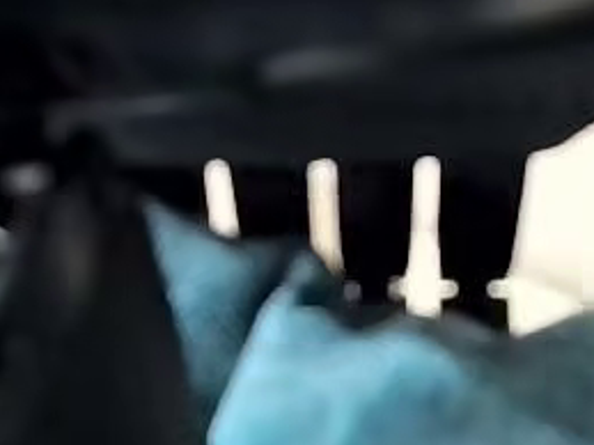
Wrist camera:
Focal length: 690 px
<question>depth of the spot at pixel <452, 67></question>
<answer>63 millimetres</answer>
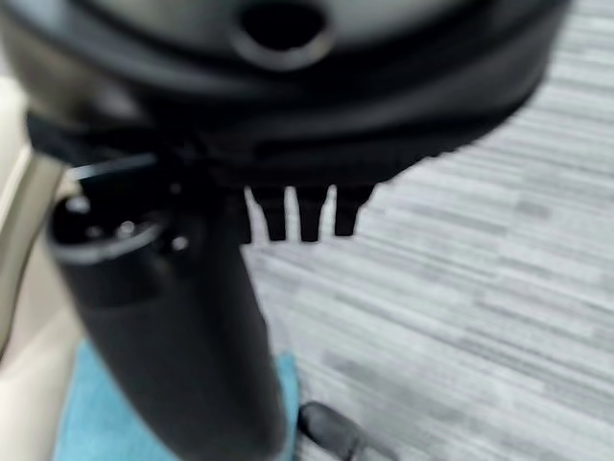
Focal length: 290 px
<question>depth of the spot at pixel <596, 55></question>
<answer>665 millimetres</answer>
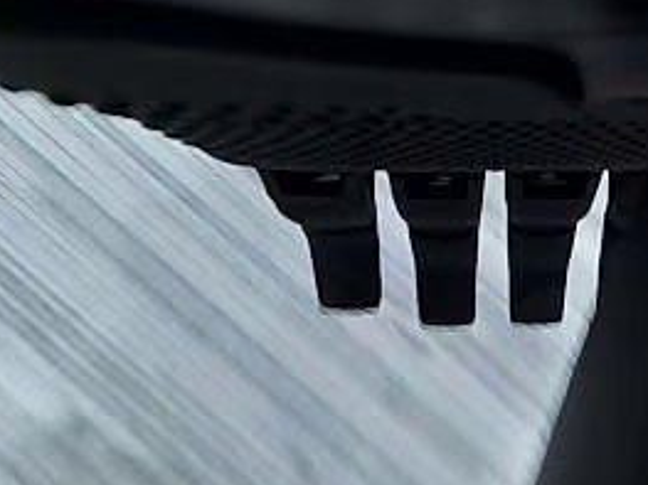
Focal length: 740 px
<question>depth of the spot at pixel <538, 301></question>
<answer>151 millimetres</answer>
